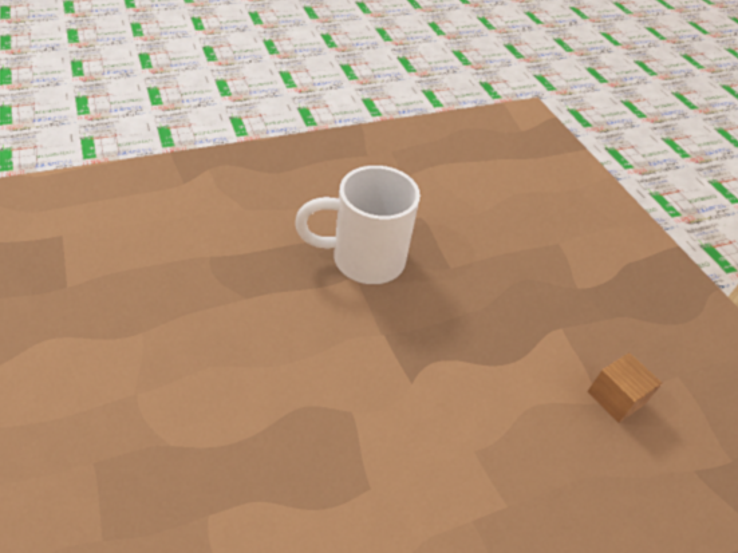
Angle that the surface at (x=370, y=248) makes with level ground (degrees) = 90
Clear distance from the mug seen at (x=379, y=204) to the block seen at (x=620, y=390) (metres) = 0.186
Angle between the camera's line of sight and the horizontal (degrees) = 48
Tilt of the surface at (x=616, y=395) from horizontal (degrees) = 89
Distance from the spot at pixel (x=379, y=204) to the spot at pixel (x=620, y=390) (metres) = 0.254
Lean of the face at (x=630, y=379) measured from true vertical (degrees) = 90
